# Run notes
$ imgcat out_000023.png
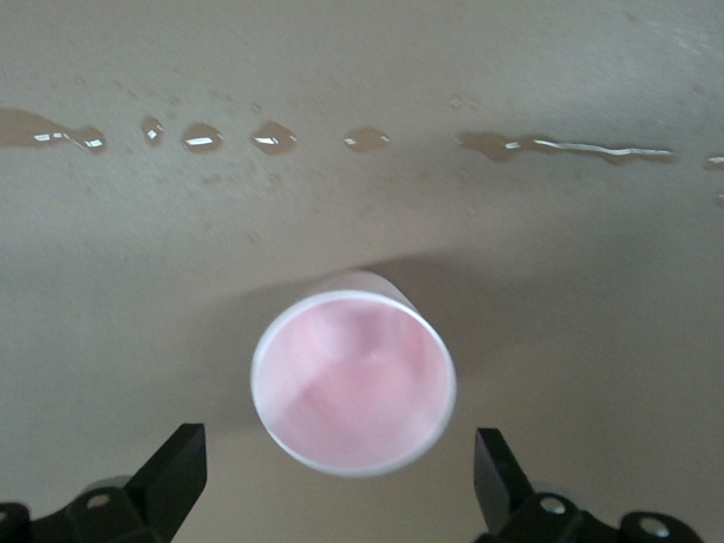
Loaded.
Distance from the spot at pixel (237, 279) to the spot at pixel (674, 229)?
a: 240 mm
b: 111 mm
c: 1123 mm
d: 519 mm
a
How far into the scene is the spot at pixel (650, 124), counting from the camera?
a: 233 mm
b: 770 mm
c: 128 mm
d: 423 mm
a
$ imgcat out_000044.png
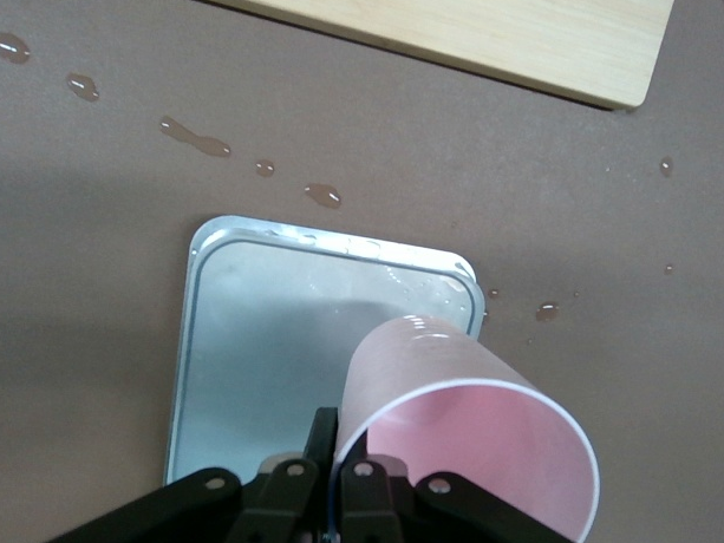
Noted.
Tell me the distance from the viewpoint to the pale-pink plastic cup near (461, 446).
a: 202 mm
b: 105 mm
a
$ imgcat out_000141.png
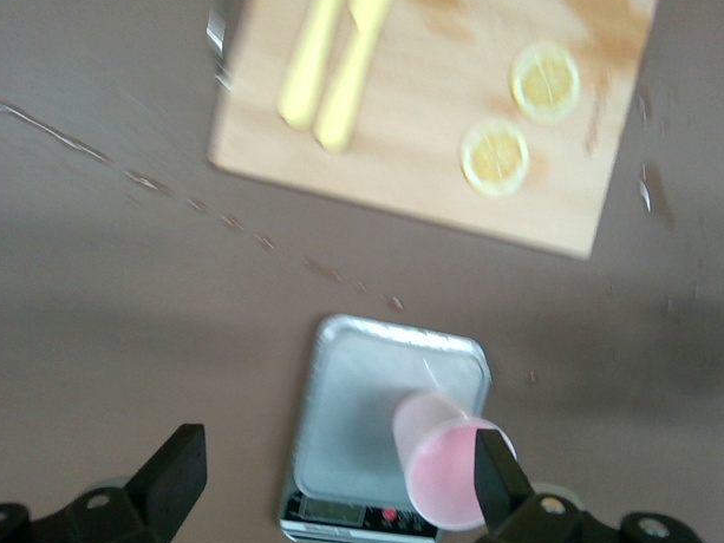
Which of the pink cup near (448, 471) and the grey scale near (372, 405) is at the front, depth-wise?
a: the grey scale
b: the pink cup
b
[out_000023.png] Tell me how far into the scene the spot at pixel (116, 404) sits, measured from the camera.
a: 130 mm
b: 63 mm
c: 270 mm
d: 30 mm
c
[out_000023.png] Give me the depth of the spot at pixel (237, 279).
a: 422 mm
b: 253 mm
b
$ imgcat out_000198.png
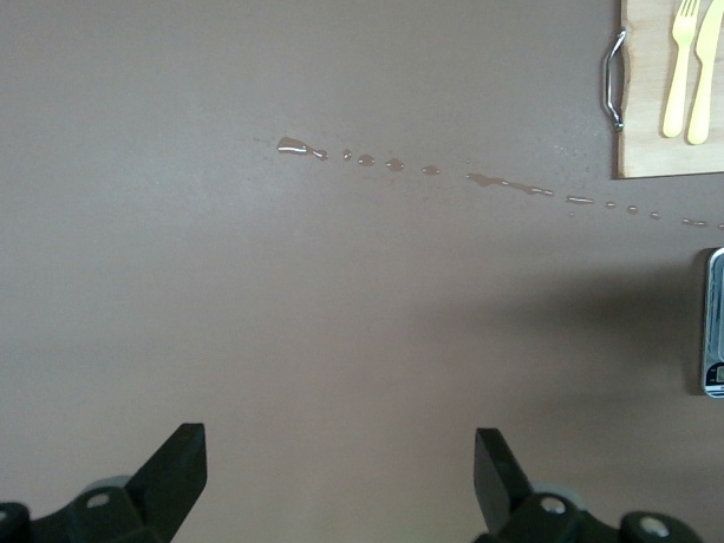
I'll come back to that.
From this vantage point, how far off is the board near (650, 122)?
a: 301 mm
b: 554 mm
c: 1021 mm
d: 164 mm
b
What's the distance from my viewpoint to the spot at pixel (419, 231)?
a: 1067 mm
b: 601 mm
b
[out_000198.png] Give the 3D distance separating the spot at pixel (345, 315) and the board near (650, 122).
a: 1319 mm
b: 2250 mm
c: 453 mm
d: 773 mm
c
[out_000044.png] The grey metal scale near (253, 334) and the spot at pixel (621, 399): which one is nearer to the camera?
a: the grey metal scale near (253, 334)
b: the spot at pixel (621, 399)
a
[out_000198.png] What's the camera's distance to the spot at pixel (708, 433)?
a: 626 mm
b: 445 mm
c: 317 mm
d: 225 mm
a
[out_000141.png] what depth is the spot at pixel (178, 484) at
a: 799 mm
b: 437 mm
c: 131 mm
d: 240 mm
c
